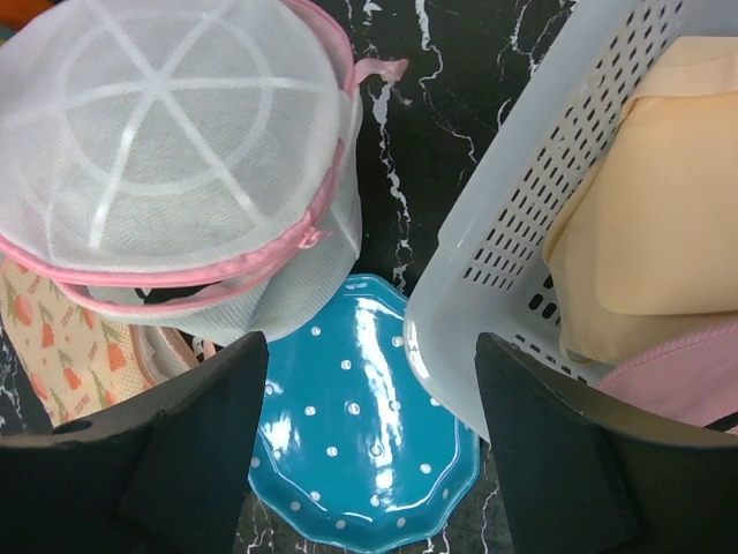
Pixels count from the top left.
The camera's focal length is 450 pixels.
[request] How far sideways must you move the gripper to be aligned with the pale pink cloth at x=683, y=380?
[reply] The side-to-side move that centers the gripper on the pale pink cloth at x=683, y=380 is 13.1 centimeters to the right.
[request] How far sideways must you move the gripper to be aligned with the laundry bag at x=178, y=133?
[reply] The side-to-side move that centers the gripper on the laundry bag at x=178, y=133 is 7.6 centimeters to the left.
[request] How far sideways must you move the gripper to be aligned with the white basket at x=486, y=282?
[reply] The side-to-side move that centers the gripper on the white basket is 6.1 centimeters to the right.
[request] Along the line the hand is pointing, how far ahead of the fingertips does the laundry bag at x=178, y=133 lie?
[reply] For the fingertips to be even with the laundry bag at x=178, y=133, the arm must advance 8.1 centimeters.
[request] How far forward is the pale pink cloth at x=683, y=380, measured from the fingertips along where the gripper points?
[reply] Looking down the gripper's axis, the fingertips are behind the pale pink cloth at x=683, y=380 by 0.7 centimeters.
[request] How much does the wrist need to advance for the fingertips to be even with the white basket?
[reply] Looking down the gripper's axis, the fingertips are behind the white basket by 7.0 centimeters.
